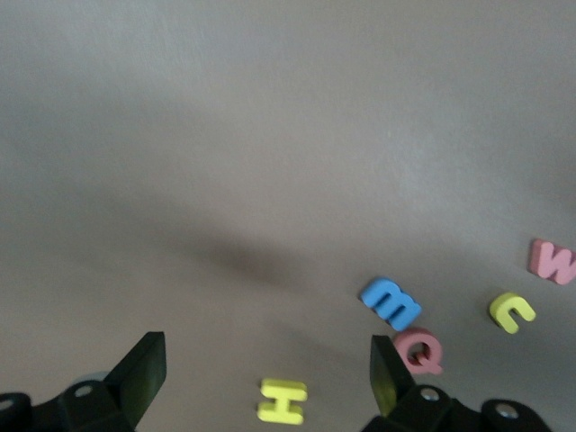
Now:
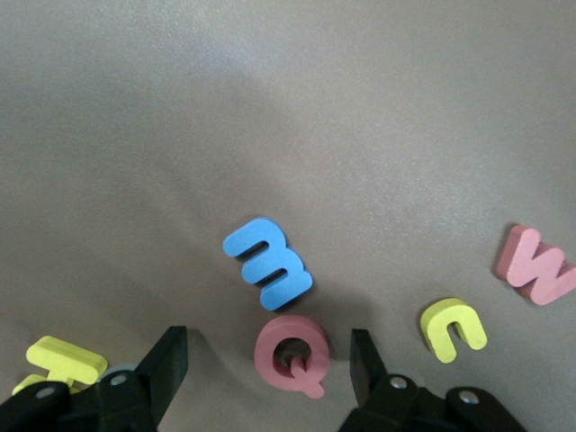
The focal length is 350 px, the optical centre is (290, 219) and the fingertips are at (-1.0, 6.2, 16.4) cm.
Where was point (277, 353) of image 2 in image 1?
[406, 353]
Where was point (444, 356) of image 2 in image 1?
[510, 329]
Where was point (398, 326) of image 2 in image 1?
[476, 318]
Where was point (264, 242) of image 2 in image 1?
[387, 293]
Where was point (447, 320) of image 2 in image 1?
[508, 308]
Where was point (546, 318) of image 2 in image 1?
[568, 291]
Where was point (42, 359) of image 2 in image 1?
[271, 392]
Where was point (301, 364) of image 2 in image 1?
[424, 356]
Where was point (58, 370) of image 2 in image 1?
[281, 396]
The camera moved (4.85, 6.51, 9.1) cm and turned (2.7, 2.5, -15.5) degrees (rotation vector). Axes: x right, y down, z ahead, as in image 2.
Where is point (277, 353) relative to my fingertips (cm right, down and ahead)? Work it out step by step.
Same point in image 1: (406, 353)
Lens distortion: small
With the camera's turn undone = (406, 353) rotated by (-2.7, -2.5, 15.5) degrees = (349, 395)
Parallax in x = 349 - 277 = 72 px
Pixels from centre = 349 - 290 = 59 px
Depth = (focal length * move right - pixels from centre * move ahead) / parallax = (350 * 4.85 - 59 * 9.1) / 72 = (1697.5 - 536.9) / 72 = 1160.6 / 72 = 16.1 cm
Right of the camera = (x - centre x) * depth / focal length = (277 - 290) * 16.1 / 350 = -0.6 cm
Down from the camera = (y - centre y) * depth / focal length = (353 - 219) * 16.1 / 350 = 6.2 cm
From the fingertips = (right, down, depth) - fingertips = (-0.6, 6.2, 16.1) - (-1.0, 6.2, 16.4) = (0.4, 0.0, -0.3) cm
Would closing now pinch that exact spot? yes
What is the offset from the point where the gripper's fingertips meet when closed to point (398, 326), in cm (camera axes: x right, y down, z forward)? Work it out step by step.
Same point in image 1: (476, 318)
Lens distortion: small
With the camera's turn undone = (476, 318) rotated by (-2.7, -2.5, 15.5) degrees = (425, 378)
Parallax in y = 378 - 326 = 52 px
Pixels from centre = 378 - 219 = 159 px
Depth = (focal length * move down - pixels from centre * move ahead) / parallax = (350 * 6.51 - 159 * 9.1) / 52 = (2278.5 - 1446.9) / 52 = 831.6 / 52 = 16.0 cm
Right of the camera = (x - centre x) * depth / focal length = (398 - 290) * 16.0 / 350 = 4.9 cm
Down from the camera = (y - centre y) * depth / focal length = (326 - 219) * 16.0 / 350 = 4.9 cm
From the fingertips = (right, down, depth) - fingertips = (4.9, 4.9, 16.0) - (-1.0, 6.2, 16.4) = (5.9, -1.3, -0.4) cm
Would closing now pinch that exact spot? no
